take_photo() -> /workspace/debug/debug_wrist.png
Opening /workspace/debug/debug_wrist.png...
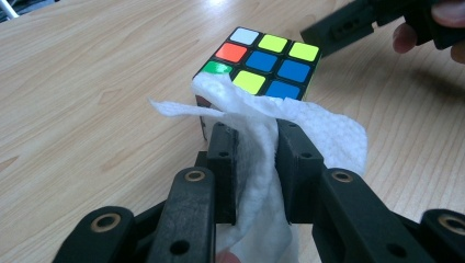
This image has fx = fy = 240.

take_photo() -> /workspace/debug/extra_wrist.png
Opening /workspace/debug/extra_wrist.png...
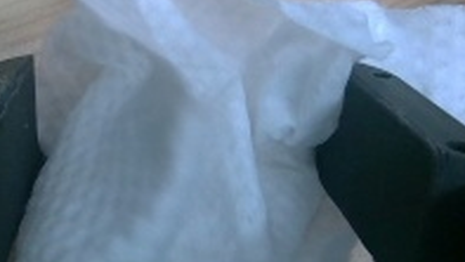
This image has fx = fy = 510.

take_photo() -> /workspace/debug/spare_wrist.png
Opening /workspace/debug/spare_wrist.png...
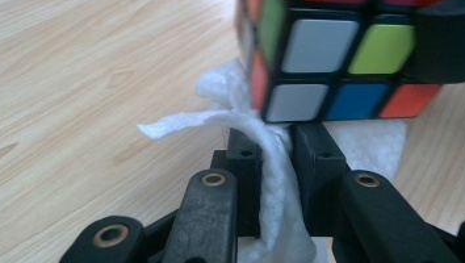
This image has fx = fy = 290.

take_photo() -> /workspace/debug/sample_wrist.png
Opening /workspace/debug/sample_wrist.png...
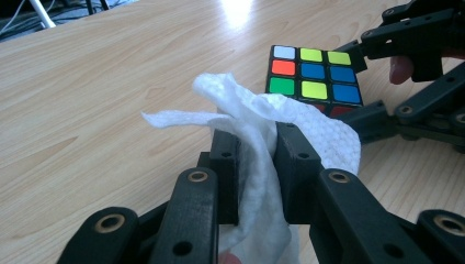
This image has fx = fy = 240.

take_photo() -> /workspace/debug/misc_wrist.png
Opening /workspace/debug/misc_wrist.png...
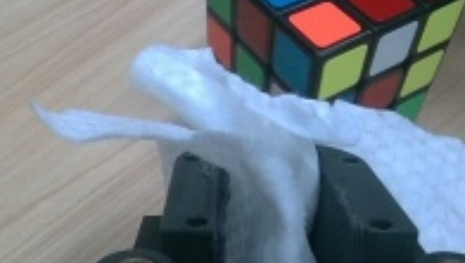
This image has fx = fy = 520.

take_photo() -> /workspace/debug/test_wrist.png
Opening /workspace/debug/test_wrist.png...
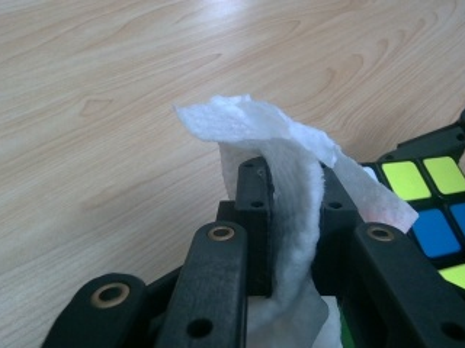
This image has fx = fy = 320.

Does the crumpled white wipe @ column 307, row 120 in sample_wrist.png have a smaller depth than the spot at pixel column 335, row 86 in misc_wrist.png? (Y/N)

Y.

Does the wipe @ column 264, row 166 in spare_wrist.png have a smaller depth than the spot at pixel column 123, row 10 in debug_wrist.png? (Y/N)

Y.

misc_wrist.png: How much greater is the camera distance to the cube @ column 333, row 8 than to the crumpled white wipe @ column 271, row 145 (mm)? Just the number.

54

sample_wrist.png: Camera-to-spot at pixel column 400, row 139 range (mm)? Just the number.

190

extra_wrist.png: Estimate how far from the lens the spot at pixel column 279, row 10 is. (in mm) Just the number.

95

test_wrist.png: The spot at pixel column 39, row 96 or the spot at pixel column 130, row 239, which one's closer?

spot at pixel column 130, row 239

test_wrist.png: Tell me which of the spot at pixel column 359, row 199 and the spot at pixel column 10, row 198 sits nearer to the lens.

spot at pixel column 359, row 199

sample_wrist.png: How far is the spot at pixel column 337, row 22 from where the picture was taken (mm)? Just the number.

312

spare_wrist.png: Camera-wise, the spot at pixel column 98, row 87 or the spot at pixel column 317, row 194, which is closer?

spot at pixel column 317, row 194

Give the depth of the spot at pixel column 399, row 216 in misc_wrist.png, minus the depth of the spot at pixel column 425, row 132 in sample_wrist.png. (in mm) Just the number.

-45

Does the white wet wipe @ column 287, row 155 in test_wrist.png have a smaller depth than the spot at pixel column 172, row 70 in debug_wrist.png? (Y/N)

Y.

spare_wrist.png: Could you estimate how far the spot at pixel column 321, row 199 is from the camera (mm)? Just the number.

75

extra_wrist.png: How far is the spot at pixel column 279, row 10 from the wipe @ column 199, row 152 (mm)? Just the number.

32

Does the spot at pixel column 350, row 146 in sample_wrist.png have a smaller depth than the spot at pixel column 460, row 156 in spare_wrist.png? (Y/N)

Y.

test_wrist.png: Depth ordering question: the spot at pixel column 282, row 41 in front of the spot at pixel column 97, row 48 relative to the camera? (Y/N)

N.

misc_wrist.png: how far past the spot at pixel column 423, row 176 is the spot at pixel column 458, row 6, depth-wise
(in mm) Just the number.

57

